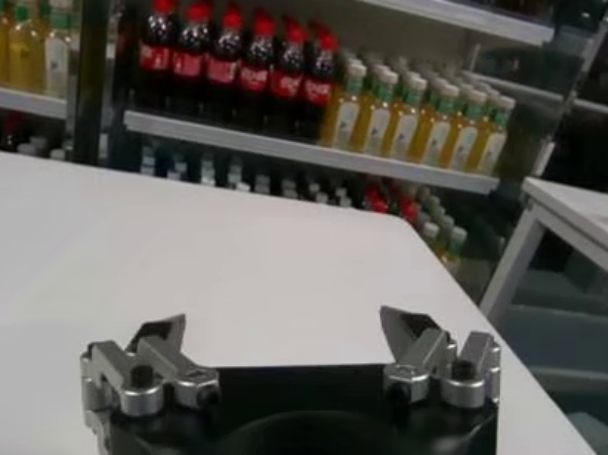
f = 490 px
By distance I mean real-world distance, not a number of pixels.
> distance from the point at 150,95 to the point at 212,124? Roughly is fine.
14cm
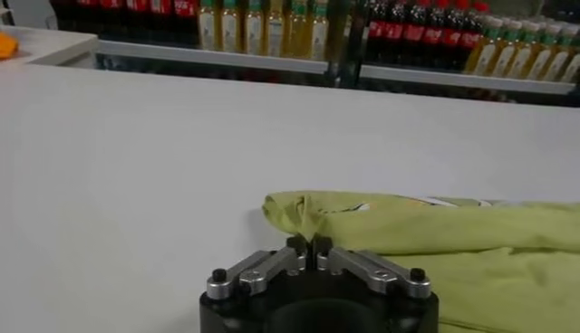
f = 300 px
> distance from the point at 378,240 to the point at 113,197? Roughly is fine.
23cm
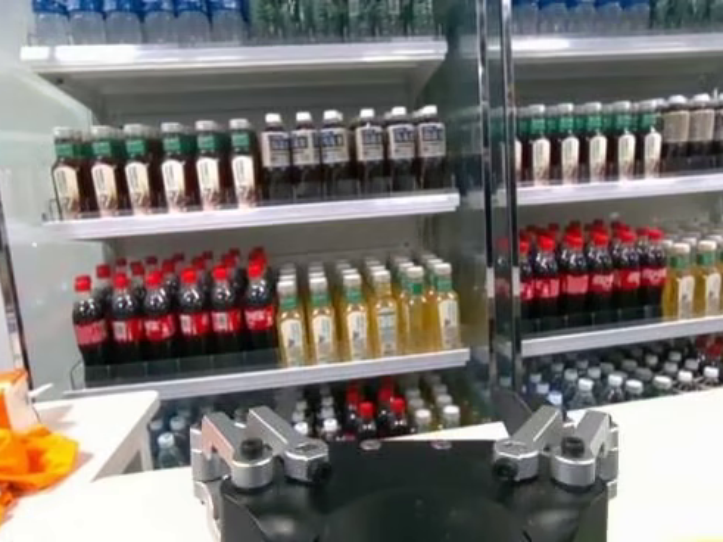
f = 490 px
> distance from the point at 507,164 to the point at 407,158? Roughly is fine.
23cm
